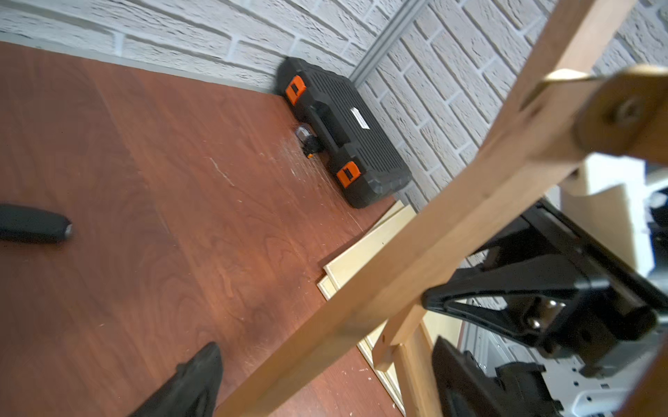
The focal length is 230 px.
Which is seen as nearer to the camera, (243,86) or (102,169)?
(102,169)

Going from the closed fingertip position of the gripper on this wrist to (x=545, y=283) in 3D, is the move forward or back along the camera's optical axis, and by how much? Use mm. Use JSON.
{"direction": "forward", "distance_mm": 41}

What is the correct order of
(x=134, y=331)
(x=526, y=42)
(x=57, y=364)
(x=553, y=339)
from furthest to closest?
(x=526, y=42) > (x=134, y=331) > (x=57, y=364) > (x=553, y=339)

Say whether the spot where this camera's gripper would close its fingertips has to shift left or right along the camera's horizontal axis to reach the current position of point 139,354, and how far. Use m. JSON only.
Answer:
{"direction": "left", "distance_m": 0.170}

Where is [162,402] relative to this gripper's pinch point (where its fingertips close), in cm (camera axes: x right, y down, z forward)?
(-4.6, -0.2, -3.1)

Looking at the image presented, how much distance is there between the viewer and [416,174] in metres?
0.717

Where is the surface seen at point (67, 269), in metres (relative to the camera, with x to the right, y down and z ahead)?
(-0.231, 0.045, 0.206)

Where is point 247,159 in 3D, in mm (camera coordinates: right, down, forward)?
(-141, -91, 405)

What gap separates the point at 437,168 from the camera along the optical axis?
0.679 m

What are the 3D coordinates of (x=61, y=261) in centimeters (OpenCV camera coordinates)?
(-23.7, 3.8, 20.7)

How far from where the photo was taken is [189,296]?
0.254 meters

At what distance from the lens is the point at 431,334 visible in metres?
0.485

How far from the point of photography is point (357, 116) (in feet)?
2.011

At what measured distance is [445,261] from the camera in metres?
0.102

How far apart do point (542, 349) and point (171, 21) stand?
0.587 metres

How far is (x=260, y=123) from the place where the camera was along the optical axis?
1.553 feet

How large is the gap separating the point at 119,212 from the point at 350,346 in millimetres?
277

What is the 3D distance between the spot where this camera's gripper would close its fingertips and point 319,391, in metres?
0.251

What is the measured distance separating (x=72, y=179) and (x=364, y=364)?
0.418 meters

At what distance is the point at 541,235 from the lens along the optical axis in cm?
15.0

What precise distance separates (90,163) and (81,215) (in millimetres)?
63

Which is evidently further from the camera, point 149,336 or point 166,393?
point 149,336

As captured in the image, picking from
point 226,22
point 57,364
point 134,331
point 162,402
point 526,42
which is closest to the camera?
point 162,402

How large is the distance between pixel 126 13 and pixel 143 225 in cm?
30.8

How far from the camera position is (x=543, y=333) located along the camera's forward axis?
149 millimetres

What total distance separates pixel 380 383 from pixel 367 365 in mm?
32

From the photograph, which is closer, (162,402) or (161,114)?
(162,402)
